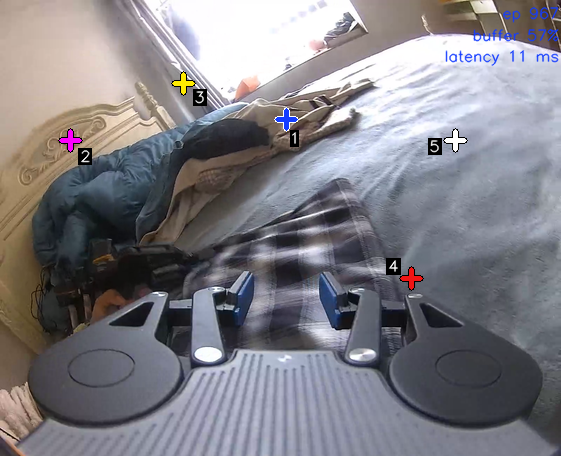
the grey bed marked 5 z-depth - 32.0 cm.
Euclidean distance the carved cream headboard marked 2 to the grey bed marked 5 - 164.7 cm.
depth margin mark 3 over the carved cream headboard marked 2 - 112.0 cm.
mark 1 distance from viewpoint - 72.9 cm.
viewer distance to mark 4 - 21.3 cm.
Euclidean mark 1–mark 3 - 202.7 cm.
